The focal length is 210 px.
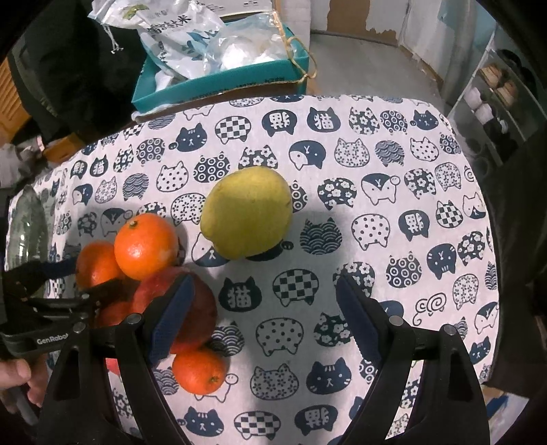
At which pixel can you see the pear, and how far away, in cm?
(246, 212), 14.8 cm

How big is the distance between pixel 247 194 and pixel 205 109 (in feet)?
0.51

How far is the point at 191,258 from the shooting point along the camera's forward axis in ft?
0.65

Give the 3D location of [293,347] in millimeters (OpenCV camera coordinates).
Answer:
(26, 112, 163)

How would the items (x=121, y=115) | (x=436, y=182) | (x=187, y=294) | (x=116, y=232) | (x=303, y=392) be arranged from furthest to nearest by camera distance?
(x=121, y=115) > (x=116, y=232) > (x=436, y=182) > (x=303, y=392) > (x=187, y=294)

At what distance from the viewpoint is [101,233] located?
205 millimetres

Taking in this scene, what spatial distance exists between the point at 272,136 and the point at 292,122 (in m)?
0.03

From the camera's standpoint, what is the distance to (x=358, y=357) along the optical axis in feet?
0.49

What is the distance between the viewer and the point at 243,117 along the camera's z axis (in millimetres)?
222

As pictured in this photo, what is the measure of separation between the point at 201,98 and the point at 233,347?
15.64 inches

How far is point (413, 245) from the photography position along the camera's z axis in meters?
0.18

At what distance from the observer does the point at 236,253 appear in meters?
0.16

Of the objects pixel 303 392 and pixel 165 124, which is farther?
pixel 165 124

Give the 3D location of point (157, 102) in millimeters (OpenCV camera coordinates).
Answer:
(-206, -229, 322)

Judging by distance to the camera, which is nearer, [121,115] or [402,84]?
[121,115]

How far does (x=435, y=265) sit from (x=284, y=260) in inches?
6.34

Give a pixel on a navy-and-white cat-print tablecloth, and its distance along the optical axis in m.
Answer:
[393, 192], 0.196 m

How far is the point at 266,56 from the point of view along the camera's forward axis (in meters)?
0.32

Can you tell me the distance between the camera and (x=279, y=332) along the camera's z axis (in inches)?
6.69
